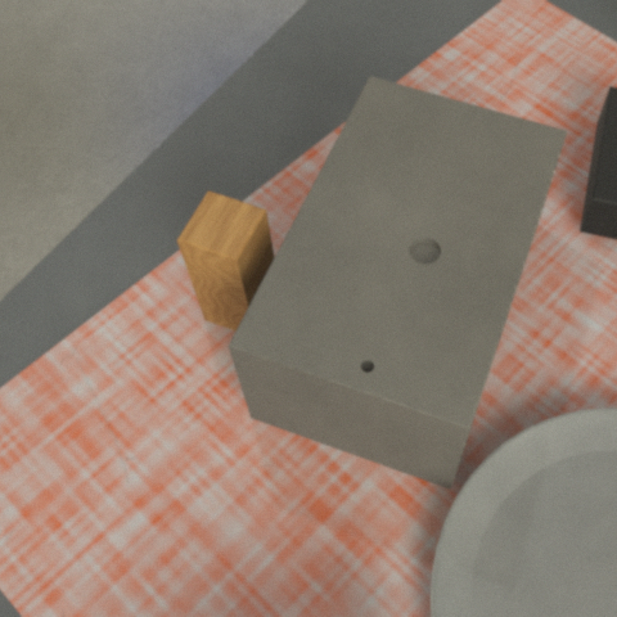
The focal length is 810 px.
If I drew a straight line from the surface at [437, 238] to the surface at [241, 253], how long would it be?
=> ~78 mm
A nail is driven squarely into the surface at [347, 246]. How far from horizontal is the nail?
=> ~90 deg
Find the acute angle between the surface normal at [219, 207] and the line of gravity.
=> ~0 deg
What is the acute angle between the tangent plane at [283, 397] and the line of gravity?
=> ~0 deg
